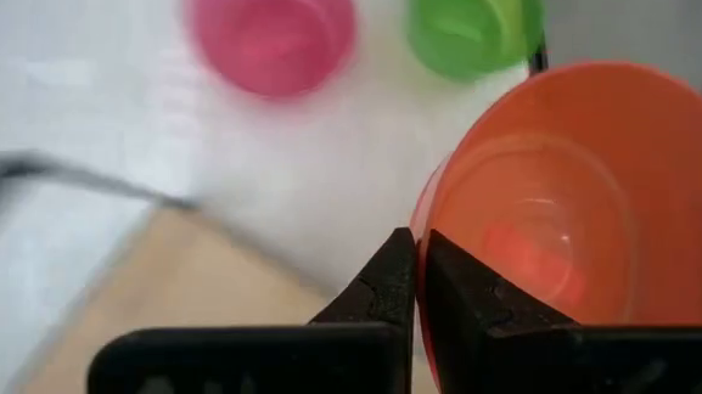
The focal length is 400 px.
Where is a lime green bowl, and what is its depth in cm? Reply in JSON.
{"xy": [476, 0], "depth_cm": 36.1}
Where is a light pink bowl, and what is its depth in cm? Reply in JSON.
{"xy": [273, 15], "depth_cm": 32.0}
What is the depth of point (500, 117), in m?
0.131
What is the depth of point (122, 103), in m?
0.288
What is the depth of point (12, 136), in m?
0.270
